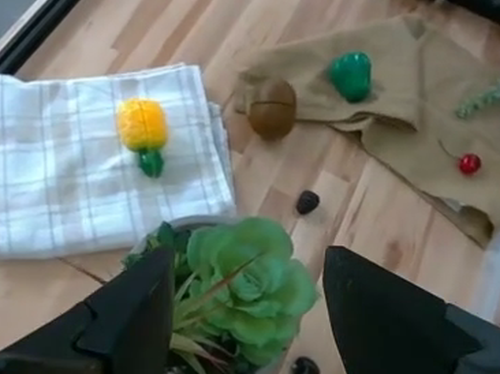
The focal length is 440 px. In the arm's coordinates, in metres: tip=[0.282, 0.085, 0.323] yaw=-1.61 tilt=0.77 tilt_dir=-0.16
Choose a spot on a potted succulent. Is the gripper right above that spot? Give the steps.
Potted succulent: pixel (235, 283)
Where the gripper would land: (203, 338)
Offset right in the image ≈ 0.022 m
Offset up in the image ≈ 0.036 m
Image right, in the arm's axes = (cos(yaw), sin(yaw)) = (cos(-1.61), sin(-1.61)) = (-0.039, -0.999)
Image up, in the arm's axes = (-sin(yaw), cos(yaw)) = (0.999, -0.039)
Move = offset right × image right + offset up × image up = 0.022 × (-0.039, -0.999) + 0.036 × (0.999, -0.039) = (0.035, -0.023) m
New position = tip + move = (0.282, 0.085) + (0.035, -0.023) = (0.317, 0.062) m
Length of the move = √(0.035² + (-0.023)²) = 0.042 m
Lined up (within 0.02 m)? 0.042 ≥ 0.02, so no
